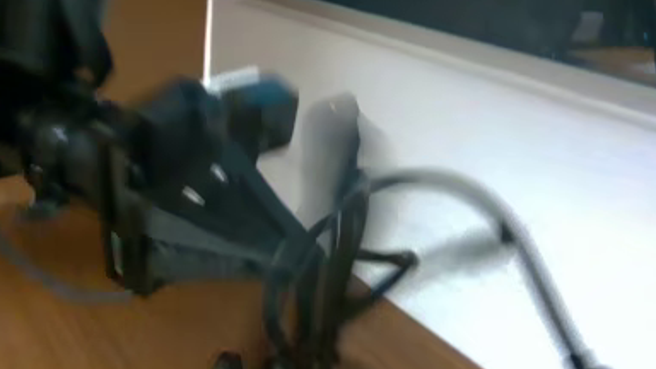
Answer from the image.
[request] the surface at (462, 289) further than 2 meters from cam
Reply YES or NO.
[reply] NO.
[request] Where along the depth axis is the surface at (392, 209), counting from the camera?
[reply] 0.827 meters.
[request] Depth to the surface at (192, 337), please.
[reply] About 0.721 meters from the camera.
[request] What's the depth of the surface at (105, 164) in this frame?
[reply] 0.231 meters or so.
